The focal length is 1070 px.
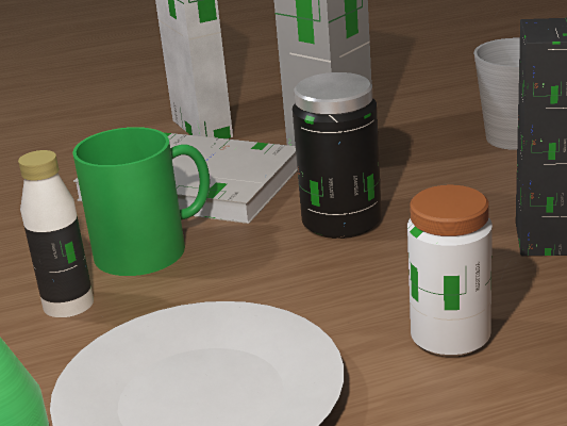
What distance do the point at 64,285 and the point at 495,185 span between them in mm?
443

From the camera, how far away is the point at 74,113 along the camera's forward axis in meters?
1.350

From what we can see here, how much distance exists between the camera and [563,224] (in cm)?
93.1

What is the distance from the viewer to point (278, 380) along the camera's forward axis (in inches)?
31.99

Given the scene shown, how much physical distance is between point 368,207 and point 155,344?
0.253 m

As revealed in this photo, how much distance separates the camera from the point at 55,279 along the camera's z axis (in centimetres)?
91.0

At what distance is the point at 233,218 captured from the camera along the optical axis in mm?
1058

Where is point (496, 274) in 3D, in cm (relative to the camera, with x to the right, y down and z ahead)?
(18.7, 5.4, 92.9)

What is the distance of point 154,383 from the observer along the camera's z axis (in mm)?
823

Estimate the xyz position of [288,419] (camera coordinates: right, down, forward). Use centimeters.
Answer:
(0.4, 14.7, 76.0)

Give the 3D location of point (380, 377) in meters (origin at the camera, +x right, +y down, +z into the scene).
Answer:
(0.074, 0.126, 0.811)

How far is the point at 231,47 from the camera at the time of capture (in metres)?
1.530

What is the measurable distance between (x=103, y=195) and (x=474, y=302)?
13.59 inches

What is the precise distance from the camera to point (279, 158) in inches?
44.35

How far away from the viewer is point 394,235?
100.5 cm
